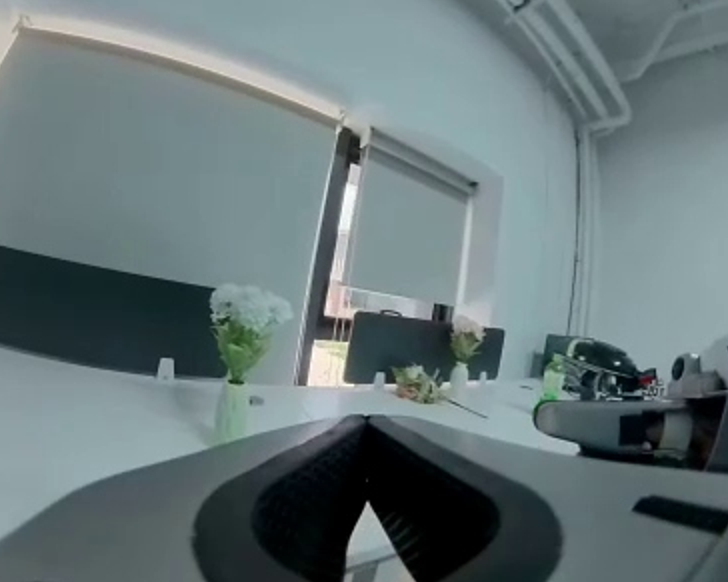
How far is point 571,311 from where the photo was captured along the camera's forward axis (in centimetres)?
188.0

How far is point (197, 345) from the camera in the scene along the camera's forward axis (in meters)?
0.697

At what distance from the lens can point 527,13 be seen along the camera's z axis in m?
1.146

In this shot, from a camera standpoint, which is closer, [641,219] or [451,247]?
[451,247]

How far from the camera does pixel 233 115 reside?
2.787ft

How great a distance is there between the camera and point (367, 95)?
3.146 ft

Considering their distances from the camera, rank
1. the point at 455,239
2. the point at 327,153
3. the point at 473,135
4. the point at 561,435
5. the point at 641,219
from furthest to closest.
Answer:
the point at 641,219, the point at 455,239, the point at 473,135, the point at 327,153, the point at 561,435

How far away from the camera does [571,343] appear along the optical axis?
1.296 metres

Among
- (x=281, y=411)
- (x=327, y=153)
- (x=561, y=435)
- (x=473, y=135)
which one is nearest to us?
(x=561, y=435)

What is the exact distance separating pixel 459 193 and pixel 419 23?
2.795 feet

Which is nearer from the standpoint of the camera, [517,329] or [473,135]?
[473,135]

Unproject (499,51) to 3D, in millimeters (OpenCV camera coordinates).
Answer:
(810, -1417, 1397)

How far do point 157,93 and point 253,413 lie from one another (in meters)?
0.973

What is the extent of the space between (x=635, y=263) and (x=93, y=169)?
293.9cm

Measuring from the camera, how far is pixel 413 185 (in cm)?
129.5

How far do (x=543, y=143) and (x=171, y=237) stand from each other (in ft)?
6.765

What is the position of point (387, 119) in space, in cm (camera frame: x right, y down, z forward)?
(9.0, -66.7, 106.1)

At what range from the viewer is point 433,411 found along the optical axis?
32.71 inches

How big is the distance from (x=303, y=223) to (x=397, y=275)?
46.9 cm

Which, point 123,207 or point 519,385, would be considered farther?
point 519,385

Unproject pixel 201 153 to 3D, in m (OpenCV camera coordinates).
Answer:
(-0.507, -0.424, 0.812)

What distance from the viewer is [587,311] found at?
1.861 m

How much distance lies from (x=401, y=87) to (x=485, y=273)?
910mm
